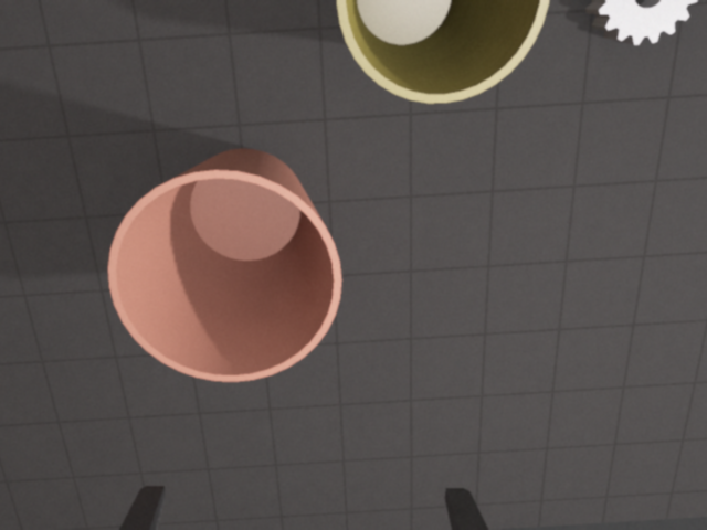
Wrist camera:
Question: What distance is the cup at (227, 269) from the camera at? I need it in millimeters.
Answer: 330 mm.

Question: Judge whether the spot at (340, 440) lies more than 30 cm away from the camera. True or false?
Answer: True.

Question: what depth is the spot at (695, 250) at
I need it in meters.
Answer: 0.364 m.

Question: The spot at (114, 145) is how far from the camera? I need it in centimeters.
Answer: 31.6 cm.

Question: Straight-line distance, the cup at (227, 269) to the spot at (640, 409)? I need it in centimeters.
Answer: 27.1 cm.

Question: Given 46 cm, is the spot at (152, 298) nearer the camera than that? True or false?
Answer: True.

